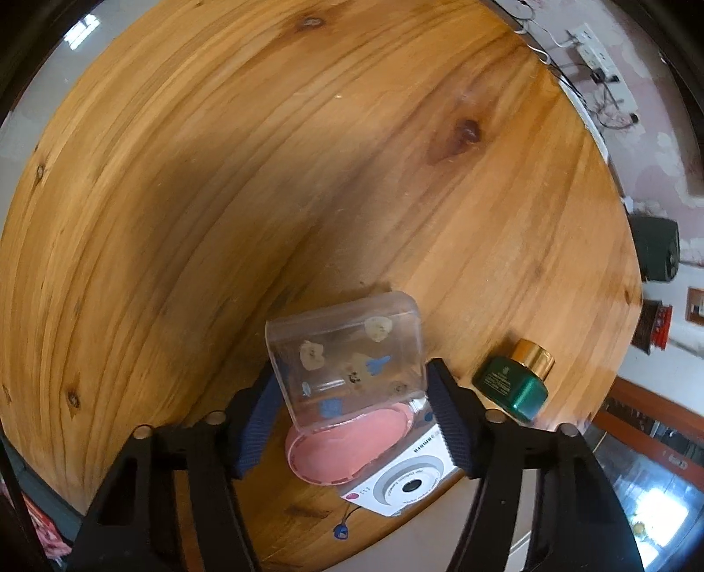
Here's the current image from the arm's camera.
Q1. Identify whichever of point (356, 493) and point (176, 163) lies farther from the camera.
A1. point (356, 493)

Q2. How far back from point (183, 277) is point (410, 479) along the optical axis? In inches, please.
A2. 0.9

Q3. What distance is point (348, 111) from the camera at? In inches, please.
A3. 4.3

Q4. how far between point (356, 493) and point (334, 194)
In inches, please.
A4. 6.3

Q5. Distance of point (334, 194) from the lens? In inches, please.
A5. 4.6

Q6. In this picture, how far from the camera is point (427, 213)? In inches, please.
A6. 5.0

Q7. What's the straight distance from point (348, 111) over to point (427, 213)? In inches, please.
A7. 2.6

